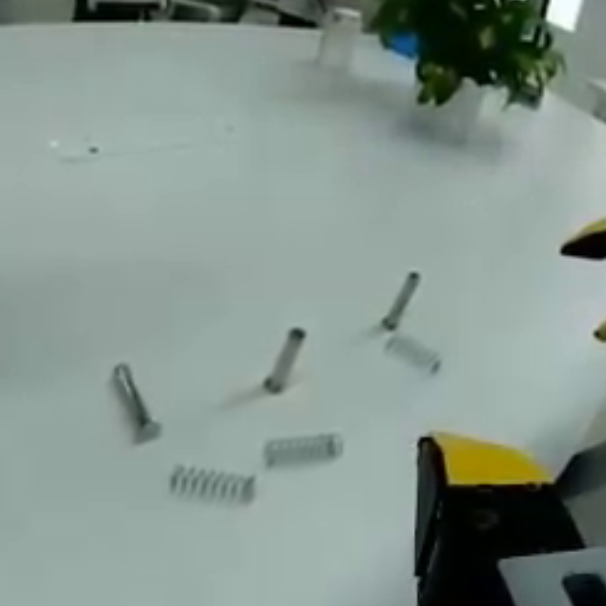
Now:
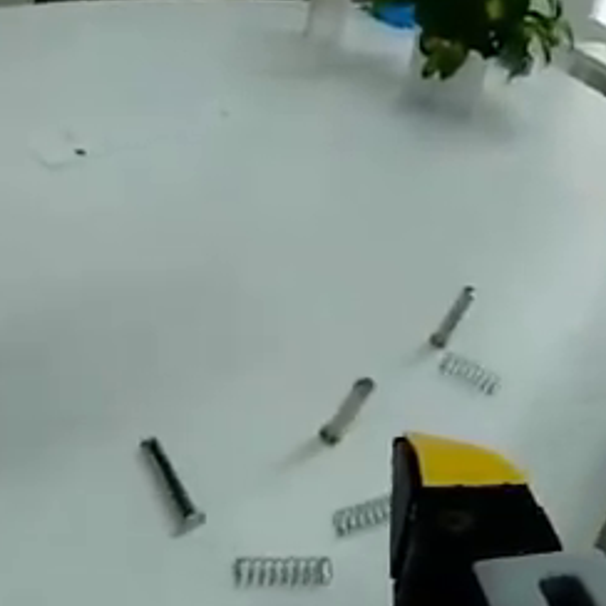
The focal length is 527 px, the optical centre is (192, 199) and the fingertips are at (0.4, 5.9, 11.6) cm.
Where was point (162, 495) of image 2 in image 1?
[126, 409]
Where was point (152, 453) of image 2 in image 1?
[123, 376]
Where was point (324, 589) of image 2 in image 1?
[249, 505]
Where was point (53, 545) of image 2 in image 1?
[30, 441]
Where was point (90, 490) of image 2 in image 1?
[67, 402]
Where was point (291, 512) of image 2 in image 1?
[229, 439]
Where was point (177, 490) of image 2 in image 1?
[139, 406]
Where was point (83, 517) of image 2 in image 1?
[58, 422]
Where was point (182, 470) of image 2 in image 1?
[145, 392]
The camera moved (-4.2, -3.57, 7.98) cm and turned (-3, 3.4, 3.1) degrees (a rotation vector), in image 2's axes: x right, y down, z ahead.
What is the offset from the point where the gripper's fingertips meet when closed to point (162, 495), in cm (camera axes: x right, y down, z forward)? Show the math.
In image 1: (126, 409)
Lens distortion: too large to triangulate
Estimated depth ≈ 26.2 cm
Right of the camera ≈ -1.7 cm
Down from the camera ≈ 16.6 cm
From the fingertips = (right, down, depth) - fingertips = (-1.7, 16.6, 26.2) - (0.4, 5.9, 11.6) = (-2.1, 10.7, 14.6) cm
Is that point where the fingertips would close? no
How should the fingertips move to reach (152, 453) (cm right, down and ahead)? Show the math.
In image 1: (123, 376)
Lens distortion: too large to triangulate
Estimated depth ≈ 27.8 cm
Right of the camera ≈ -2.3 cm
Down from the camera ≈ 14.6 cm
From the fingertips = (right, down, depth) - fingertips = (-2.3, 14.6, 27.8) - (0.4, 5.9, 11.6) = (-2.7, 8.7, 16.2) cm
Is that point where the fingertips would close? no
